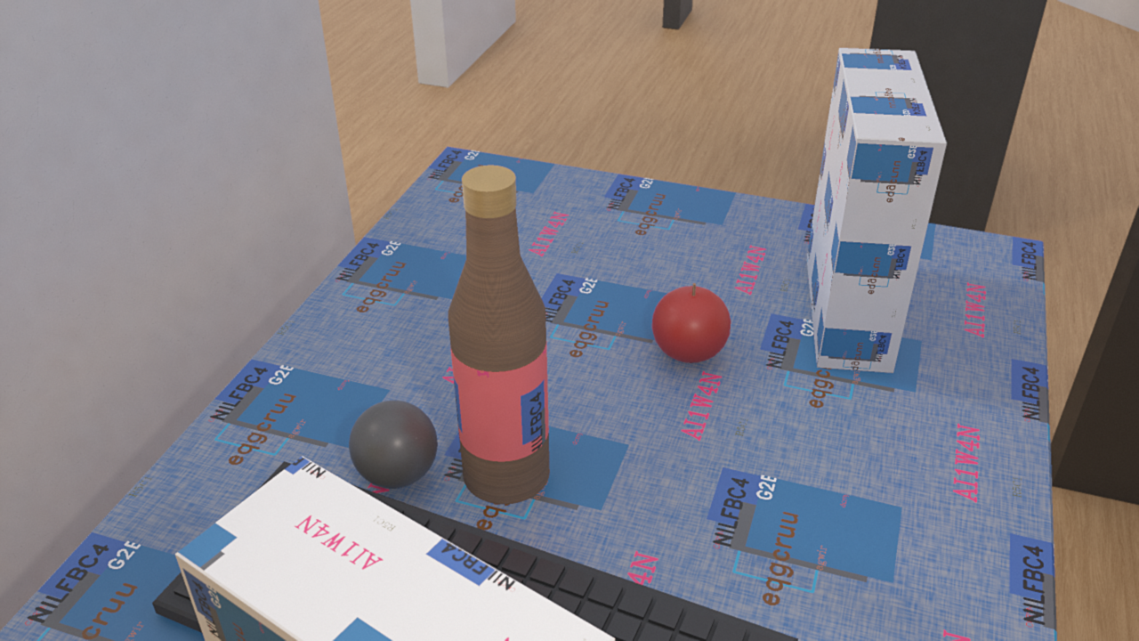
I want to know how far the ball at pixel (392,444) is from the camera. Roughly is fine. Answer: 0.7 m
I want to know how far the surface at (1021,119) is from the camera. Roughly is fine. Answer: 3.2 m
I want to know how far the bottle at pixel (498,349) is from the camera. Roughly is fine. Answer: 0.6 m
I want to know how far the box at pixel (871,207) is from the camera. Roughly is fine. Answer: 0.7 m
I want to know how far the surface at (1070,236) is from the camera. Roughly is fine. Answer: 2.7 m
I want to know how far the surface at (499,387) is from the camera. Roughly is fine. Answer: 0.6 m
